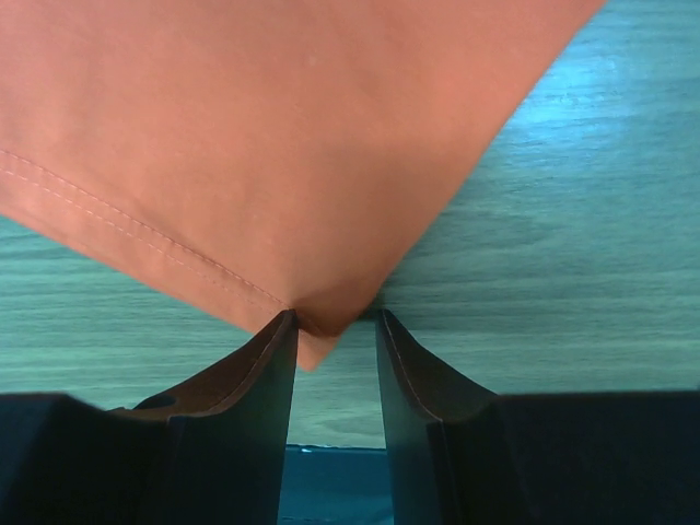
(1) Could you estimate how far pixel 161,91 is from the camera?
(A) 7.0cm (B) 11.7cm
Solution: B
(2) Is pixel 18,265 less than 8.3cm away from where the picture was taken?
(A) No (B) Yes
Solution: A
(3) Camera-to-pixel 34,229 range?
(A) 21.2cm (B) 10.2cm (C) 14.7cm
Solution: C
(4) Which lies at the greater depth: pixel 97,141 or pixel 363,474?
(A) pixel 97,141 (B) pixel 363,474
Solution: B
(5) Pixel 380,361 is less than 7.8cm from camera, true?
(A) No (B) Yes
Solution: A
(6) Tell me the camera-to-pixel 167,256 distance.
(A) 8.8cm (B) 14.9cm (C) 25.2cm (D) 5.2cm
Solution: B
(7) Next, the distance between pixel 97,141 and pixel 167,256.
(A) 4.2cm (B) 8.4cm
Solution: A
